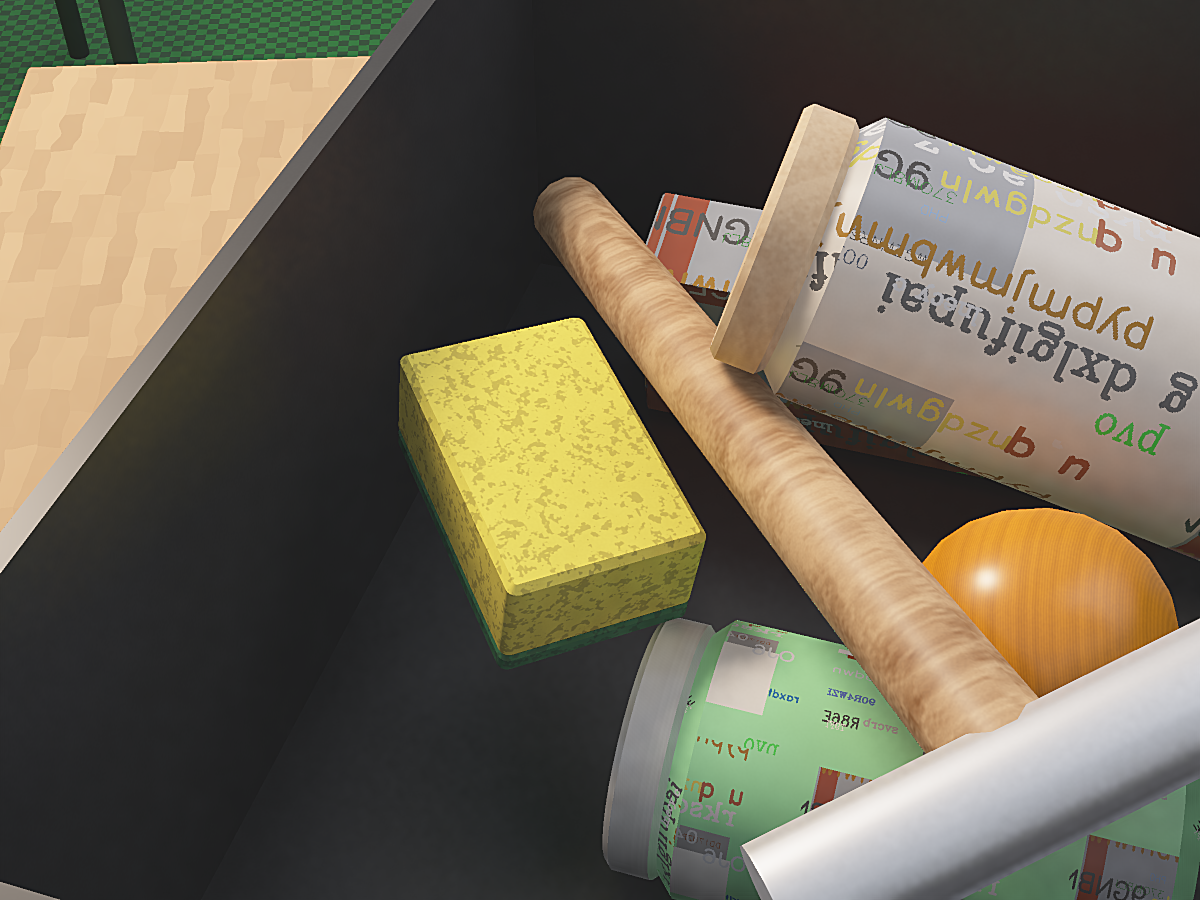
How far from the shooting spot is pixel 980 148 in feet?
1.81

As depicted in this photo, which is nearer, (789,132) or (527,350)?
(527,350)

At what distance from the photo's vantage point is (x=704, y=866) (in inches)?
15.57

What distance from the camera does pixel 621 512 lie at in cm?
40.2

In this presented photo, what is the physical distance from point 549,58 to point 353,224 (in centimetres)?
16.4

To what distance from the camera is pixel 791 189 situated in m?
0.36

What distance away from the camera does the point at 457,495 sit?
0.41 metres

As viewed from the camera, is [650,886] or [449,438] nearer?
[449,438]

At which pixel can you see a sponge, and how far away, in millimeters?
(546, 491), 403 millimeters

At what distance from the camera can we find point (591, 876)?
446 millimetres

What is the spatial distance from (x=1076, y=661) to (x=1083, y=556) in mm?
25

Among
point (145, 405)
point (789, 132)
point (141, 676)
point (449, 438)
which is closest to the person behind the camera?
point (145, 405)

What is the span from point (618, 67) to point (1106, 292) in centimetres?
26.2

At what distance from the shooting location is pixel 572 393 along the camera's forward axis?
427mm

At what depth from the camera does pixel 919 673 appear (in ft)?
1.02

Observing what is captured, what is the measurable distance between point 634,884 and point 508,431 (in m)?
0.14

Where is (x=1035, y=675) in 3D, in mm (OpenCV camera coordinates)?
(93, 48, 331)

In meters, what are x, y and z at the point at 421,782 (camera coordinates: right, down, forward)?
(-0.054, 0.101, 0.469)
